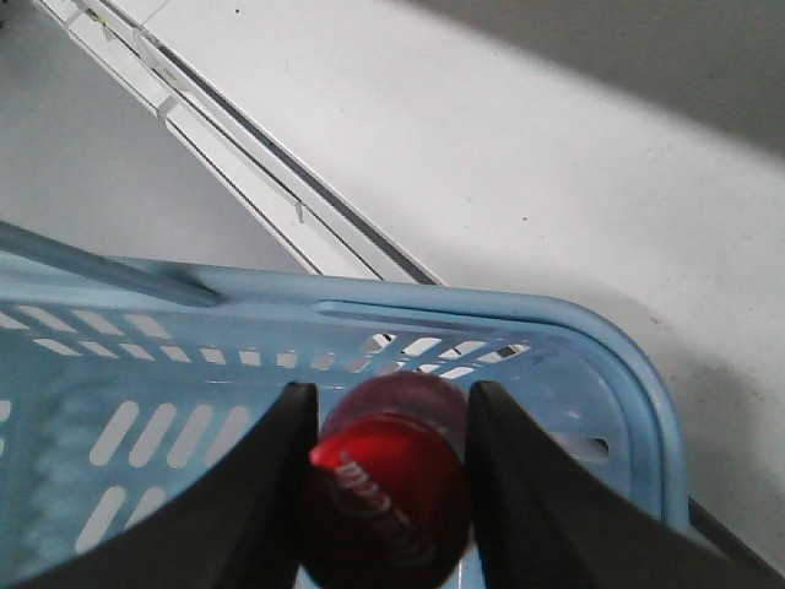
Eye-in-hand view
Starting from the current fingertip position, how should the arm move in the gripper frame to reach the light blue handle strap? 9.3 cm to the left, then 2.4 cm up, then 4.5 cm forward
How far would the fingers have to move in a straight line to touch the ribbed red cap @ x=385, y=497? 2.4 cm
